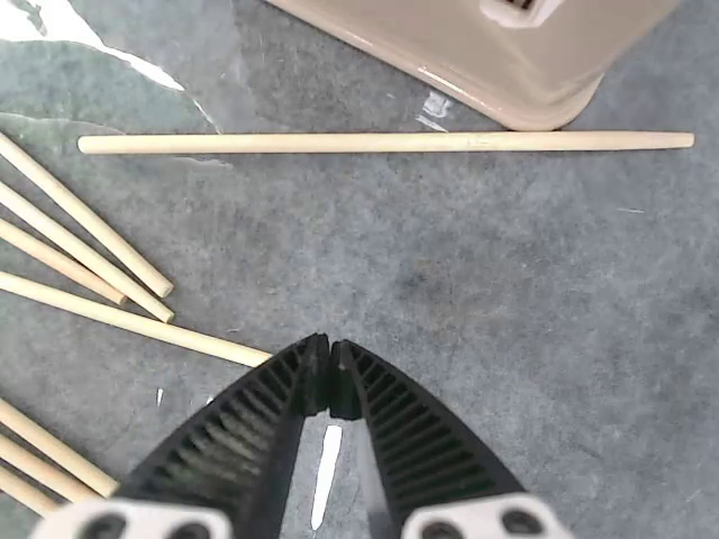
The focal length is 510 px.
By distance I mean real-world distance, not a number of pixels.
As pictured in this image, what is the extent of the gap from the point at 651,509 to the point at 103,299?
18.8 centimetres

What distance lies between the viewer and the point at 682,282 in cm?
15.6

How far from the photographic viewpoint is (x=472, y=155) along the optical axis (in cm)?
16.3

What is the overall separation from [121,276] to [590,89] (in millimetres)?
161

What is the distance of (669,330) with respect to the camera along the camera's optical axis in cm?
15.7

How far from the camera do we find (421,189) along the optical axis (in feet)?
0.54

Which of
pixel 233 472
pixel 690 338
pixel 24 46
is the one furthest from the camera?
pixel 24 46

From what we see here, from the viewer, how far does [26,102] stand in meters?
0.18

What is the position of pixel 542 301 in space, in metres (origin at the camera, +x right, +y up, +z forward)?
(0.059, -0.012, 0.160)

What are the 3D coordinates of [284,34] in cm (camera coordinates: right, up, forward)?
(-2.3, 7.6, 16.9)

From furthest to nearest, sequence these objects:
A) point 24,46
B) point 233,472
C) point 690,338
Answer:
point 24,46
point 690,338
point 233,472

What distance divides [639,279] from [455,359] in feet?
0.20

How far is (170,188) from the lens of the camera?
0.17 m

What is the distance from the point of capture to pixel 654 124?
0.514ft

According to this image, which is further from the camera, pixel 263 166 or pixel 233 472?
pixel 263 166

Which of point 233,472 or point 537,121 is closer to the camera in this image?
point 233,472

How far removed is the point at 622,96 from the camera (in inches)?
6.21

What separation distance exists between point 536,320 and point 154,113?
0.14 metres

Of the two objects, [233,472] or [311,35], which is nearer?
[233,472]

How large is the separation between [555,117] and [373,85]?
0.06 meters

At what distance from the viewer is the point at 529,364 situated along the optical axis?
0.528ft

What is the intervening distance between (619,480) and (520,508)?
106 millimetres

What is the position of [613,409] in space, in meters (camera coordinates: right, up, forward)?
(0.080, -0.045, 0.158)
